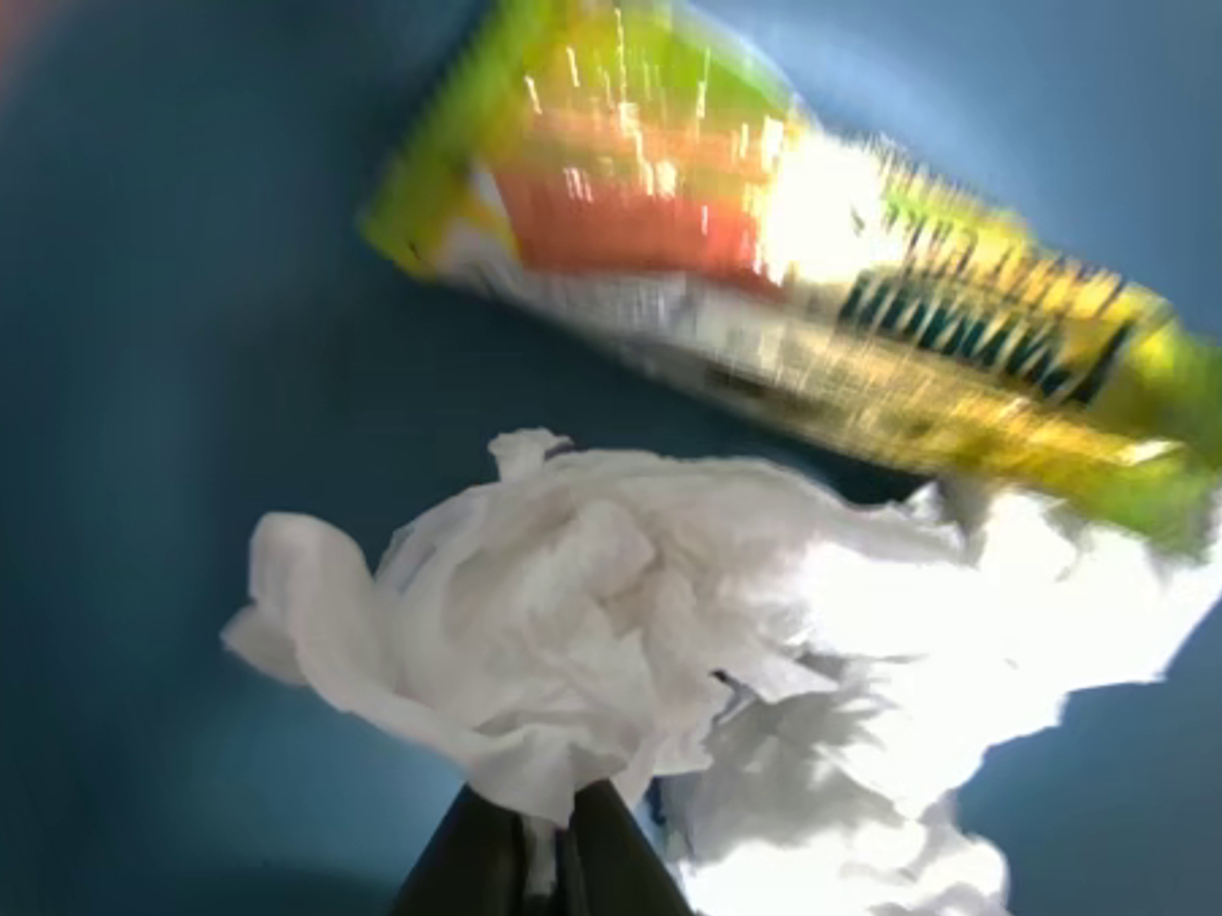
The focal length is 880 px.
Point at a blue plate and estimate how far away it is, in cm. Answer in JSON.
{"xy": [182, 369], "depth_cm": 13.0}
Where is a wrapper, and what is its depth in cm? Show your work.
Position in the image: (621, 188)
Edge pixels: (774, 424), (892, 147)
Apparent size = √((892 - 774)² + (424 - 147)²) = 301 px
Real size ≈ 5.1 cm
Depth = focal length × real size / apparent size = 880 × 5.1 / 301 = 14.9 cm
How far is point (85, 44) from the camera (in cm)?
10.8
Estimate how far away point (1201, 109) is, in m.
0.12
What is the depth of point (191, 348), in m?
0.13
